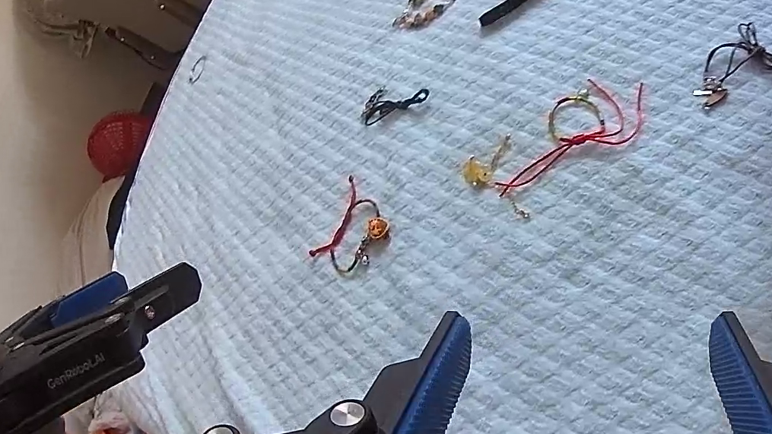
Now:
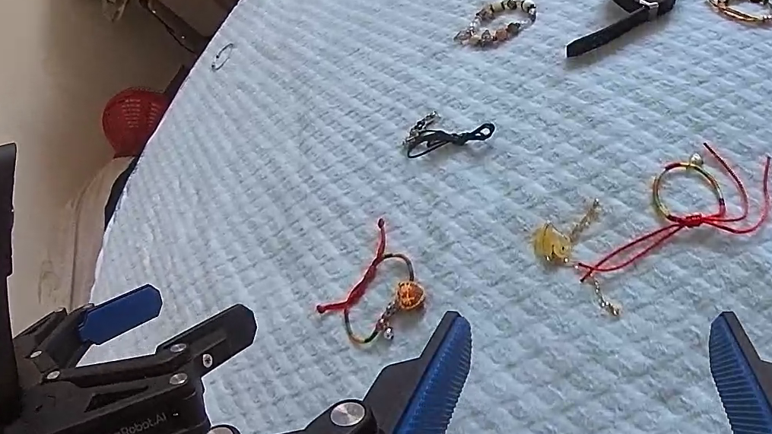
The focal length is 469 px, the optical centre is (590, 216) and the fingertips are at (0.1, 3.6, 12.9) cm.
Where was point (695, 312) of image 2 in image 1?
[586, 208]
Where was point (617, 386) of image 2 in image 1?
[532, 270]
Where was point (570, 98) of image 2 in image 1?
[484, 59]
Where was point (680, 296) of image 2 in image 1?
[573, 197]
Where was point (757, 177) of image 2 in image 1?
[632, 100]
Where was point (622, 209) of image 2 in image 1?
[527, 138]
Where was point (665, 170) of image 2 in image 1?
[558, 104]
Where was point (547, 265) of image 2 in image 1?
[475, 188]
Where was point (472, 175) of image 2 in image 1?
[416, 130]
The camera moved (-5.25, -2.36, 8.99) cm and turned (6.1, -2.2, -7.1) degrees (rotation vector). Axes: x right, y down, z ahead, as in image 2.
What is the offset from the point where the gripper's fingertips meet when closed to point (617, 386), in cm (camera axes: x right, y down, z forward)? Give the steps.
Same point in image 1: (532, 270)
Lens distortion: small
Without the rotation = (532, 270) rotated by (-6.1, 2.2, 7.1) degrees = (540, 314)
Disparity in x = 540 - 617 = -77 px
Pixels from centre = 540 - 590 = -50 px
Depth = (focal length · move right - pixels from centre · move ahead) / disparity = (469 · (-5.25) - (-50) · 8.99) / (-77) = (-2462.25 - (-449.5)) / (-77) = -2012.75 / (-77) = 26.1 cm
Right of the camera ≈ 1.6 cm
Down from the camera ≈ 10.0 cm
Offset = (right, down, depth) - fingertips = (1.6, 10.0, 26.1) - (0.1, 3.6, 12.9) = (1.5, 6.4, 13.2) cm
Would the fingertips close on that exact spot? no
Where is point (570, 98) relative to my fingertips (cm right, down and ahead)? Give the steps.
Same point in image 1: (484, 59)
Lens distortion: too large to triangulate
Depth ≈ 35.0 cm
Right of the camera ≈ -1.5 cm
Down from the camera ≈ -9.0 cm
Offset = (right, down, depth) - fingertips = (-1.5, -9.0, 35.0) - (0.1, 3.6, 12.9) = (-1.6, -12.6, 22.1) cm
Would the fingertips close on that exact spot? no
